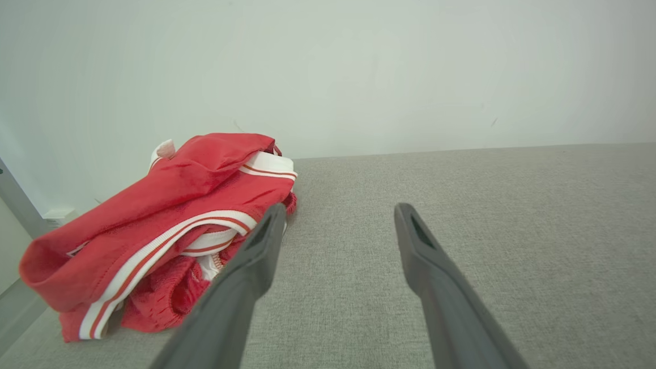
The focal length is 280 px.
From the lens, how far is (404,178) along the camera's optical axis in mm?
343

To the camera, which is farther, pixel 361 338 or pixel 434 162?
pixel 434 162

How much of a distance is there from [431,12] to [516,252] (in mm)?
450

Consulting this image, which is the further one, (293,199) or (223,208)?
(293,199)

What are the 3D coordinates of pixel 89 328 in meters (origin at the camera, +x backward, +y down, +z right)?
(-0.191, 0.103, -0.171)

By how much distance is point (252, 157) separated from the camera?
0.286 meters

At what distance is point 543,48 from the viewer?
492mm

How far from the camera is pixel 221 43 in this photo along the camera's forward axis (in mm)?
527

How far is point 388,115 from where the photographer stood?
1.862ft

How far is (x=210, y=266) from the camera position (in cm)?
22.5

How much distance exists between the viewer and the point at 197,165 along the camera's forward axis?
0.228 meters

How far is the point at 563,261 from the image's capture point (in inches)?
7.99

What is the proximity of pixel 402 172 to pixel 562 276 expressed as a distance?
0.201 metres

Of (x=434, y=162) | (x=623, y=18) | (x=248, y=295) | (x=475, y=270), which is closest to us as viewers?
(x=248, y=295)

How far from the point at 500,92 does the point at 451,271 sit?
59.5 centimetres

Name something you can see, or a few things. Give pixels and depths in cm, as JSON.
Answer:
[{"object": "garment", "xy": [167, 225], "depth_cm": 20.7}]

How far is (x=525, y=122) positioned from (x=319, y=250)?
556mm

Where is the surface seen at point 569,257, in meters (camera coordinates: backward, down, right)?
(-0.205, 0.057, 0.189)
